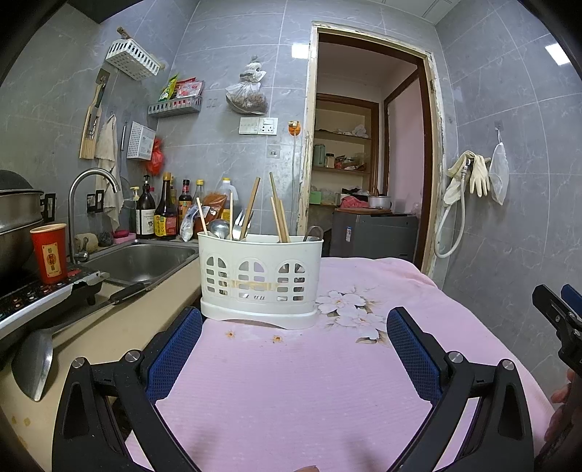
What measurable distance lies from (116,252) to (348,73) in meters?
2.447

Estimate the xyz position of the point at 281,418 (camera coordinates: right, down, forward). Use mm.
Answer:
(-10, 153, 153)

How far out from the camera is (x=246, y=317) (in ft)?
0.998

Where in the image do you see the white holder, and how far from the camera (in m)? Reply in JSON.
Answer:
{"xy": [260, 280], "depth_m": 0.295}

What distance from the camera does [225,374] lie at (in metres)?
0.203

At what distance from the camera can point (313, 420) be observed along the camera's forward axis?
15.0cm

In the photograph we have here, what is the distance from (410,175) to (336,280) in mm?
1449

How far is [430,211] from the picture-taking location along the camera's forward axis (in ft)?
3.364

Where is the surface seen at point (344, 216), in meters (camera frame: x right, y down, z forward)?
(0.366, -0.199, 1.533)

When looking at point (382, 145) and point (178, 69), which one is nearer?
point (178, 69)

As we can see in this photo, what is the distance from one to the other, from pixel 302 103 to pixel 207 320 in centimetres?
96.7

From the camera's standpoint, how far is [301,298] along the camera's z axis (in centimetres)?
30.8

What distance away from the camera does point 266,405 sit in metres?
0.167

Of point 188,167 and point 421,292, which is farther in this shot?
point 188,167

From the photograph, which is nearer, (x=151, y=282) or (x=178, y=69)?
(x=151, y=282)

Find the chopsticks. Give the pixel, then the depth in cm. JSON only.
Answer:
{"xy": [250, 208], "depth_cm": 35.8}

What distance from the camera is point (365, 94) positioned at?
6.324ft

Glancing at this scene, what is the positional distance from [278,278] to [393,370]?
19.1 cm

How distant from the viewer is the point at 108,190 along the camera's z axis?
57.7cm
